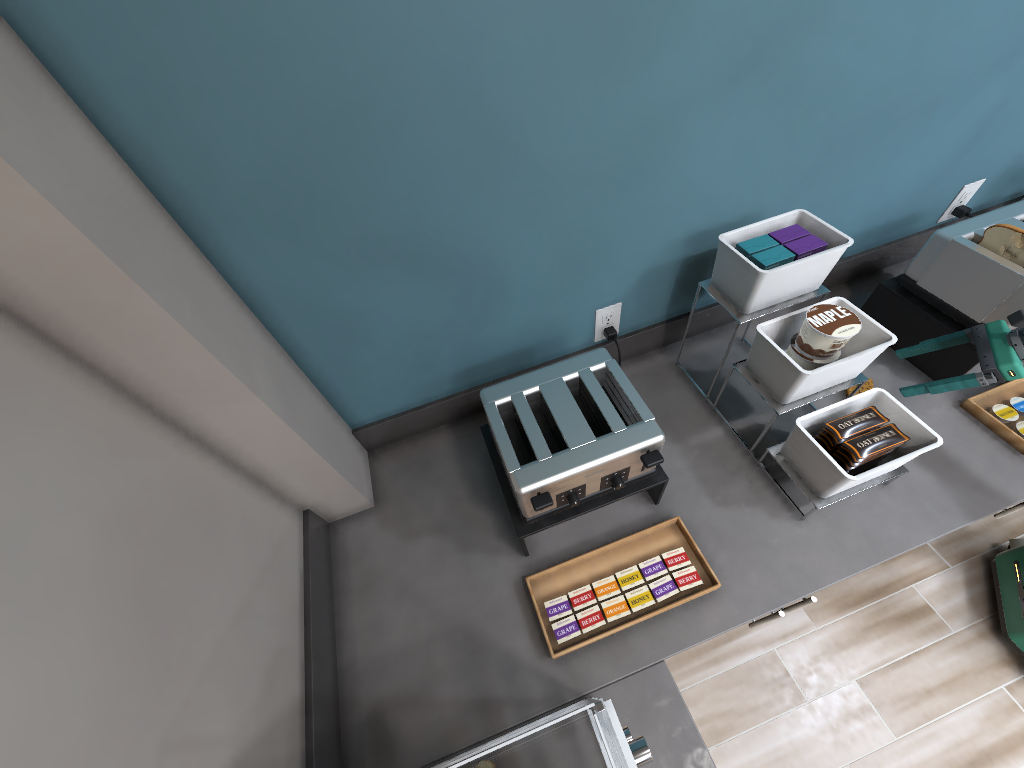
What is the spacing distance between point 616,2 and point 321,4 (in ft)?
1.290

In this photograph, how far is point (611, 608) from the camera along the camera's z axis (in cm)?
80.8

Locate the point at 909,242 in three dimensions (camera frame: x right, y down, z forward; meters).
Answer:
(1.205, -0.429, 1.236)

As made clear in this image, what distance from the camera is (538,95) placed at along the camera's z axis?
627 millimetres

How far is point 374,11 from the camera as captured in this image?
1.641 feet

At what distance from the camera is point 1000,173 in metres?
1.157

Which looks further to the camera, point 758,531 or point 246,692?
point 758,531

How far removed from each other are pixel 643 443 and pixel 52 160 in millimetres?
829

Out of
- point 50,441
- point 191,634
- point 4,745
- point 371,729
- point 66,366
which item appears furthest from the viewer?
point 371,729

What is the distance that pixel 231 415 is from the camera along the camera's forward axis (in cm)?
66.1

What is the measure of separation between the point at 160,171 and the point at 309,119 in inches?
8.24

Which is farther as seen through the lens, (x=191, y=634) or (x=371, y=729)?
(x=371, y=729)

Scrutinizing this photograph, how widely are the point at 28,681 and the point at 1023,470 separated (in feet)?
5.338

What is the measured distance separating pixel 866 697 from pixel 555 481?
5.156 ft

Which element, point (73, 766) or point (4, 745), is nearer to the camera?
point (4, 745)

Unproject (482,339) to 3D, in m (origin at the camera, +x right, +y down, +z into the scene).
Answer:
(-0.070, -0.106, 0.973)

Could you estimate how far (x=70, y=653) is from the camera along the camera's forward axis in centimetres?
39.9

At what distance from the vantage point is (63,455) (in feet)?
1.498

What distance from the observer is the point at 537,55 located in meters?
0.589

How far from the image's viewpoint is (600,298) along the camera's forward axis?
100.1 centimetres

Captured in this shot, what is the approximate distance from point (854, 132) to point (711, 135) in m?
0.382

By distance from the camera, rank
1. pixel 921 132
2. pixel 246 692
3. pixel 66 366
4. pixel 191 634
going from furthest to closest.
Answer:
pixel 921 132, pixel 246 692, pixel 191 634, pixel 66 366

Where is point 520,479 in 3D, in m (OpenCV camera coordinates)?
(0.015, 0.164, 0.702)
